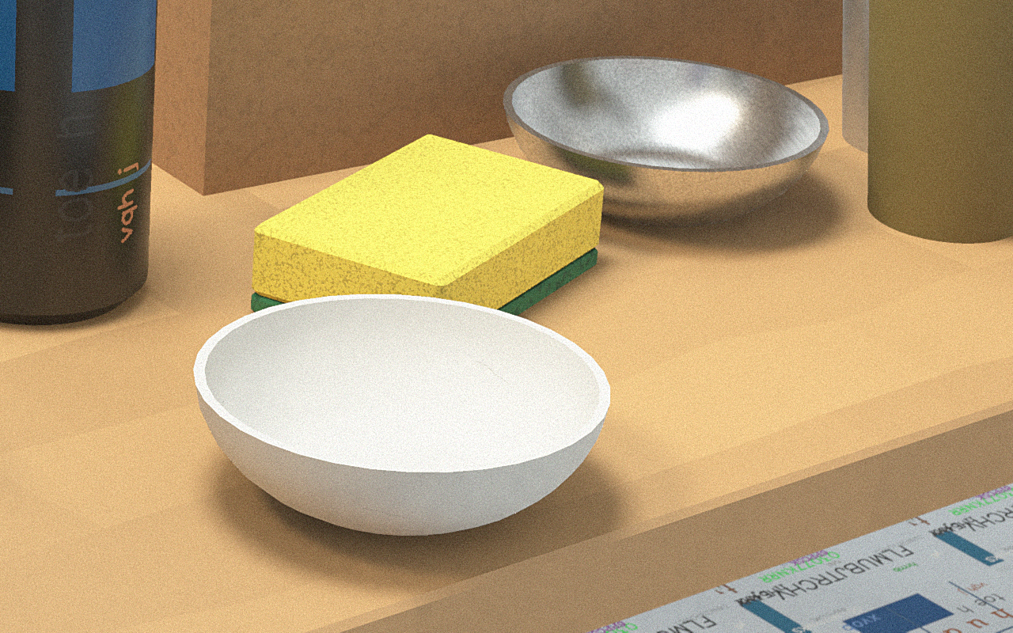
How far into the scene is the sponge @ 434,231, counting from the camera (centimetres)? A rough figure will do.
103cm or so.

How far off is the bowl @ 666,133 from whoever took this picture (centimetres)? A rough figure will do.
It's 118cm away.

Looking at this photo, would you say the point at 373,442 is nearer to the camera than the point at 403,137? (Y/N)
Y

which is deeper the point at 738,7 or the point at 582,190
My answer is the point at 738,7.

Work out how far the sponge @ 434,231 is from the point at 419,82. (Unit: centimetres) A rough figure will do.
Estimated: 14cm.

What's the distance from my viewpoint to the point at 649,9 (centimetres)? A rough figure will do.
The camera is 121cm from the point at 649,9.

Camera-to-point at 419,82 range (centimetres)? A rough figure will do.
116cm or so.

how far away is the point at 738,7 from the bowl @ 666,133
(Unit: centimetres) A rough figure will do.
Straight line: 8cm.

